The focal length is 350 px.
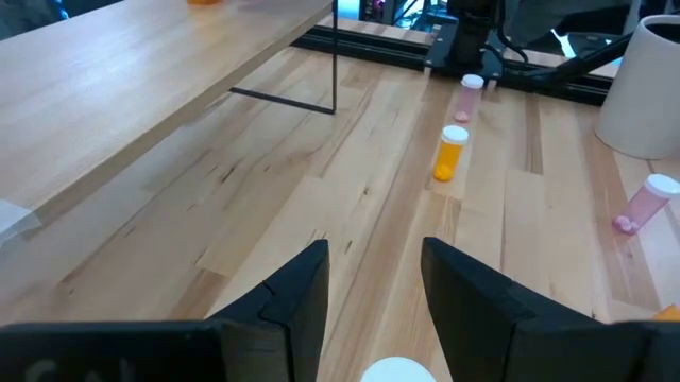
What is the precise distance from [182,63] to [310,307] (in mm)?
254

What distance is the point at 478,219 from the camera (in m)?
0.360

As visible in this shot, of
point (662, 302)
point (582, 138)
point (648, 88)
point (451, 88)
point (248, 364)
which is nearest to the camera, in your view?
point (248, 364)

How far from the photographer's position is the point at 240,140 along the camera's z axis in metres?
0.439

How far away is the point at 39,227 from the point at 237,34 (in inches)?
8.78

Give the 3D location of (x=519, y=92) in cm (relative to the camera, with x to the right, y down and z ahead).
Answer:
(28.9, -16.7, 56.2)

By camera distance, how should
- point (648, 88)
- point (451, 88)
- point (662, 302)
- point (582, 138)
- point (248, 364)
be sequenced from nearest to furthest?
1. point (248, 364)
2. point (662, 302)
3. point (648, 88)
4. point (582, 138)
5. point (451, 88)

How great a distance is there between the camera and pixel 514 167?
426 mm

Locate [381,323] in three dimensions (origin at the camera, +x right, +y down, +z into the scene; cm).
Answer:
(3.1, 10.4, 27.6)

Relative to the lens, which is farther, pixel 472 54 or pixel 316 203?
pixel 472 54

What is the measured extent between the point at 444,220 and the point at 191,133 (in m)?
0.333

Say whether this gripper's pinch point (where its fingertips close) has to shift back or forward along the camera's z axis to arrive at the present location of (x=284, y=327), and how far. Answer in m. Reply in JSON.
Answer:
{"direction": "back", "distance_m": 0.052}

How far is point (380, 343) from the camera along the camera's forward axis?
0.866 ft

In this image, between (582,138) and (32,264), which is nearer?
(32,264)

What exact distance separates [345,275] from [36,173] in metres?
0.222

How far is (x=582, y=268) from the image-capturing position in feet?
1.052

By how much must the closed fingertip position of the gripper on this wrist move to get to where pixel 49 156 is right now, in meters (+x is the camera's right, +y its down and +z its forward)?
(-0.164, -0.039, 0.069)

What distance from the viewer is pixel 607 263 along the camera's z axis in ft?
1.069

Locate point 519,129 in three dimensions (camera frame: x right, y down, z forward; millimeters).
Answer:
(249, -91, 485)

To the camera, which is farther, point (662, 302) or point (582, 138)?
point (582, 138)

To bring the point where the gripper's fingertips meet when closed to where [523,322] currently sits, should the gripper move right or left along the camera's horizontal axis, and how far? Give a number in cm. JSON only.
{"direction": "right", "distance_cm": 2.0}

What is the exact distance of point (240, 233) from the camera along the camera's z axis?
13.10 inches

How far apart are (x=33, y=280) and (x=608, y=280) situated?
0.506m

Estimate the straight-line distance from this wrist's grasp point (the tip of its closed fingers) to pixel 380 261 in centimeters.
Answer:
21.4

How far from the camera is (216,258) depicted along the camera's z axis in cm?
31.2

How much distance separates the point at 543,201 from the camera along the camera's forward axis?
38.4cm

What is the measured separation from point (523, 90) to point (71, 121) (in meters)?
0.602
